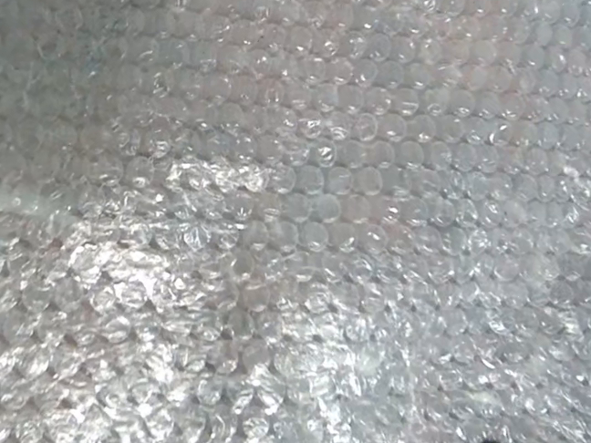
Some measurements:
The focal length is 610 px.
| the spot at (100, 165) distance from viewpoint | 19 cm |
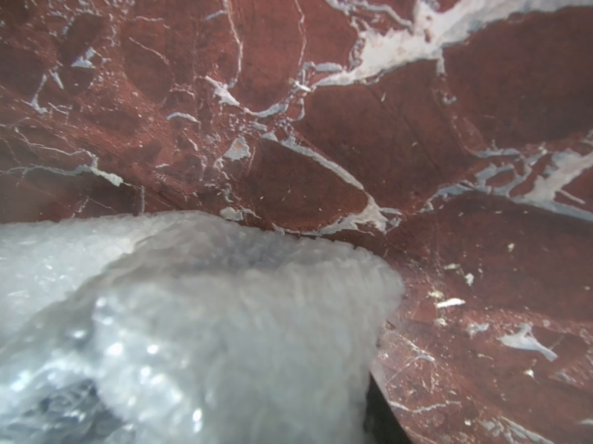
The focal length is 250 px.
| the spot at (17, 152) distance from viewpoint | 16 cm |
